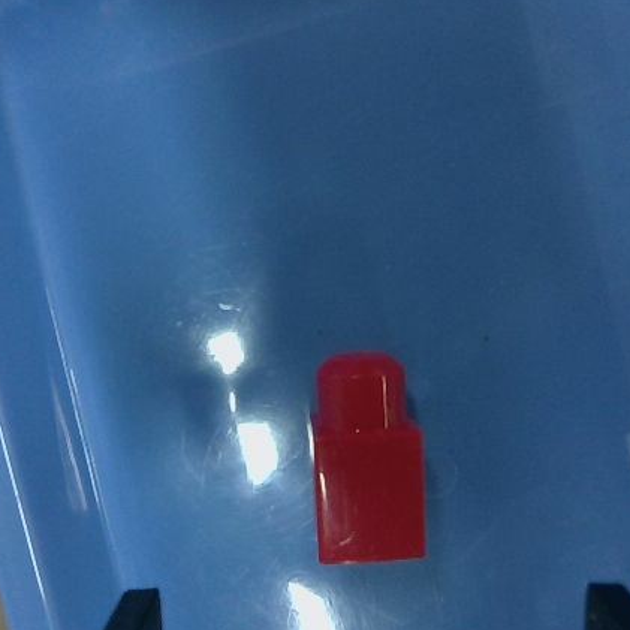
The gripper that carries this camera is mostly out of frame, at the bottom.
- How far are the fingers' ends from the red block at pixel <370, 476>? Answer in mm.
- The fingertips are 42 mm from the red block at pixel <370, 476>.
